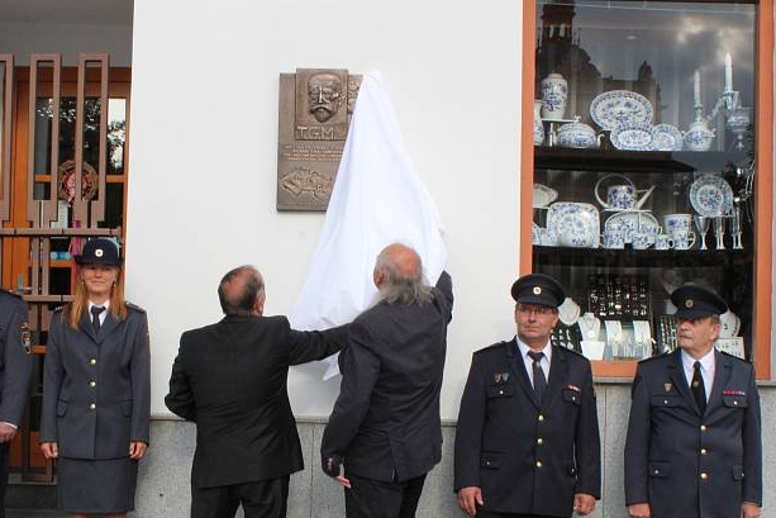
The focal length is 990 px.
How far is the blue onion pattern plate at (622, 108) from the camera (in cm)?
566.4
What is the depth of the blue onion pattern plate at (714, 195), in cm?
556.6
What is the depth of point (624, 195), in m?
5.641
